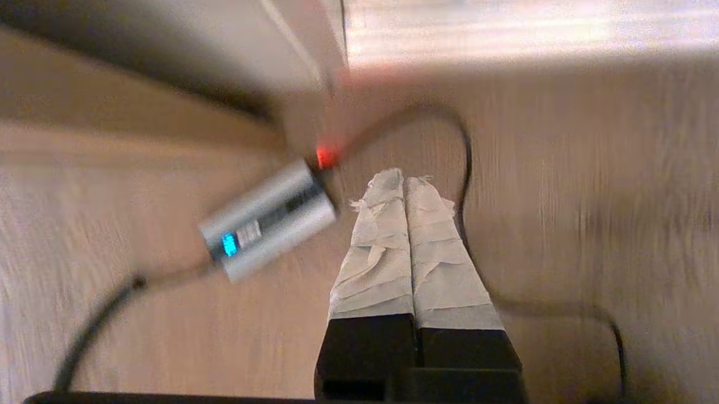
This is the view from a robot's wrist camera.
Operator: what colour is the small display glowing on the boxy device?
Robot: blue
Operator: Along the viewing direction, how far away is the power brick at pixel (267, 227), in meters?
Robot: Approximately 0.673 m
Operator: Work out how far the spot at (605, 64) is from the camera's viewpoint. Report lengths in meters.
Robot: Approximately 0.651 m
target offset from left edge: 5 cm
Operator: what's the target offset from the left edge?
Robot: 5 cm
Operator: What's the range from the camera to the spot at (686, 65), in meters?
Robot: Approximately 0.645 m
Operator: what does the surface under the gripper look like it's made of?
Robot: wood or wood-look material
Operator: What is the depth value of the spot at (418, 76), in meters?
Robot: Approximately 0.678 m
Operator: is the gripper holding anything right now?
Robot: no, nothing
